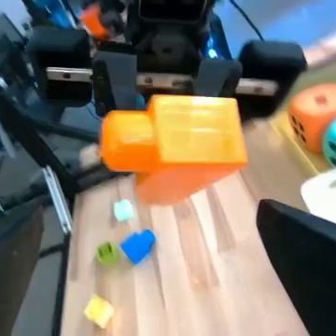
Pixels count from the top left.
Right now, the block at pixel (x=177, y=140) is 1.2 in from the gripper tips.
